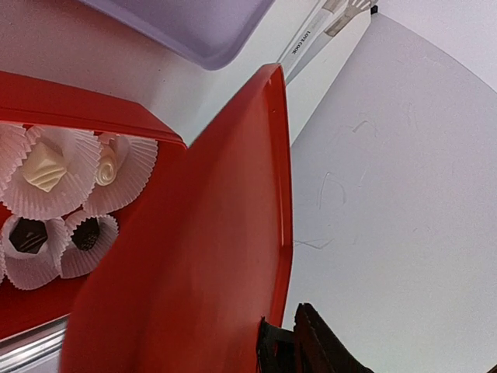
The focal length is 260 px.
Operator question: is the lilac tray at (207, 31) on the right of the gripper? No.
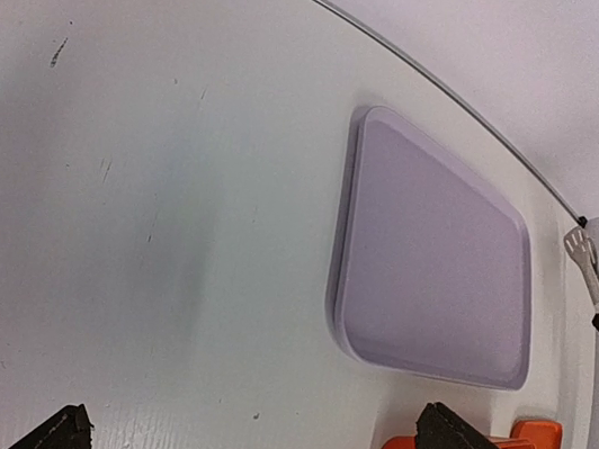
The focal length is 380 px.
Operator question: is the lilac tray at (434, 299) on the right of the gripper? Yes.
